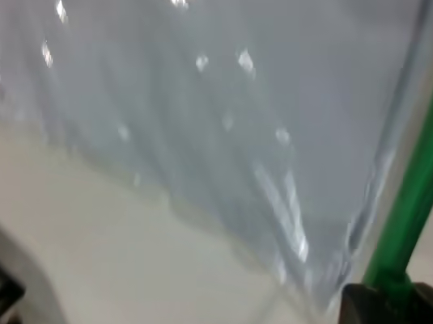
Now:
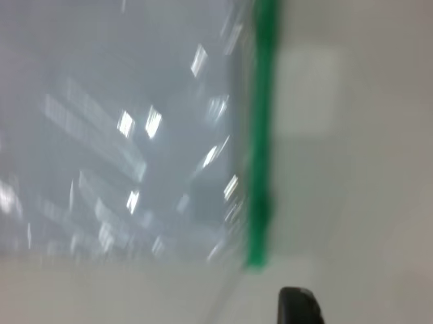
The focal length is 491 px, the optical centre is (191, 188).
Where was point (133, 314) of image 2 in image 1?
[283, 178]
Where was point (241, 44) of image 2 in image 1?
out of view
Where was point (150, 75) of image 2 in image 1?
out of view
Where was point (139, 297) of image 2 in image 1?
[294, 157]
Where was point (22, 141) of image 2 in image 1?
out of view
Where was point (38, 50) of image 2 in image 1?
out of view
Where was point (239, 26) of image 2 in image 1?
out of view
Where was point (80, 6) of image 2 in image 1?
out of view
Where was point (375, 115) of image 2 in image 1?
out of view
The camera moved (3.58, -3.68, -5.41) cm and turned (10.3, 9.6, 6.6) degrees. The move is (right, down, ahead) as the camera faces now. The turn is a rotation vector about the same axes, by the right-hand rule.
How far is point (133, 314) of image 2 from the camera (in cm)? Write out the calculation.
In image 1: (283, 178)
Lens distortion: small
With the camera's turn undone = (283, 178) rotated by (-10.3, -9.6, -6.6) degrees = (204, 261)
Parallax in x = 204 − 133 = 71 px
Pixels from centre = 204 − 191 = 13 px
Depth = (focal length × move right − pixels from centre × move ahead) ÷ parallax = (491 × 3.58 − 13 × (-5.41)) ÷ 71 = (1757.78 − (-70.33)) ÷ 71 = 1828.11 ÷ 71 = 25.7 cm
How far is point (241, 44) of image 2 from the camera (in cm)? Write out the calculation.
In image 1: out of view, so can't triangulate
Depth ≈ 21.4 cm
